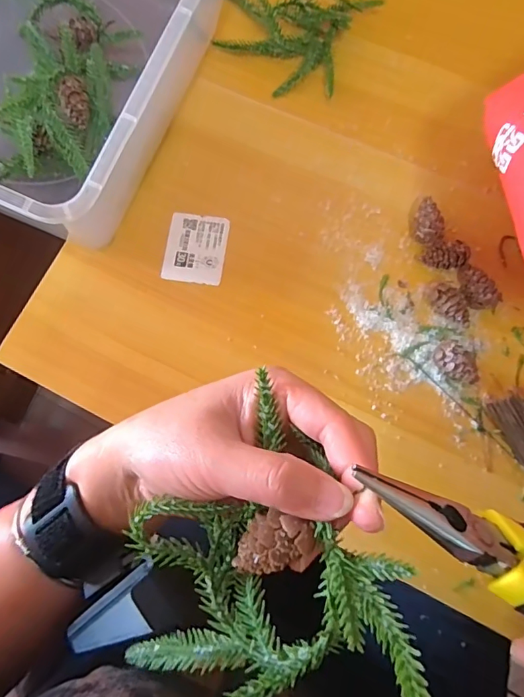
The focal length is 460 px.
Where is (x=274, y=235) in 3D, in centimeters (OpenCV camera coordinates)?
(1.0, -9.3, 37.6)

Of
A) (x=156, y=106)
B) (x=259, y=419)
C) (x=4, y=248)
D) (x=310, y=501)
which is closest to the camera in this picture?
(x=310, y=501)

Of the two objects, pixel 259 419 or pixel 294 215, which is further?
pixel 294 215

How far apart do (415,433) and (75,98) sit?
0.354 meters

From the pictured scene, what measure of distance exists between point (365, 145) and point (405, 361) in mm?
186

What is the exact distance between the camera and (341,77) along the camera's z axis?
0.399 meters

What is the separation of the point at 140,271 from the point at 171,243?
34 mm

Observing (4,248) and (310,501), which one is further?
(4,248)

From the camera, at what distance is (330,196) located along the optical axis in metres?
0.380

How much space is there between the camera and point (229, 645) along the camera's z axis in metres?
0.183

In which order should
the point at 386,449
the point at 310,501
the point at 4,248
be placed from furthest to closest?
the point at 4,248 > the point at 386,449 > the point at 310,501

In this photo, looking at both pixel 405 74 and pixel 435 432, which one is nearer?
pixel 435 432

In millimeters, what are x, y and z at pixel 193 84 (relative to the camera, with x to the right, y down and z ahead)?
(-61, -234, 400)

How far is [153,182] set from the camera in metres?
0.387

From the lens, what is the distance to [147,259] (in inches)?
14.70

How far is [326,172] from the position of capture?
38.6 cm

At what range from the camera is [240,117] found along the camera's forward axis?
0.399 m

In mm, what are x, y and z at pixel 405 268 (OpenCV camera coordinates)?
(113, -64, 368)

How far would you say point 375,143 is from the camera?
38.9 cm

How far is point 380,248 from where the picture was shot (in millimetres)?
371

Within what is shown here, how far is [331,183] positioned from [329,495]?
0.951 ft

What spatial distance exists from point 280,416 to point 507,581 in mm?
99

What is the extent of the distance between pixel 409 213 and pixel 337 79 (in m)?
0.139
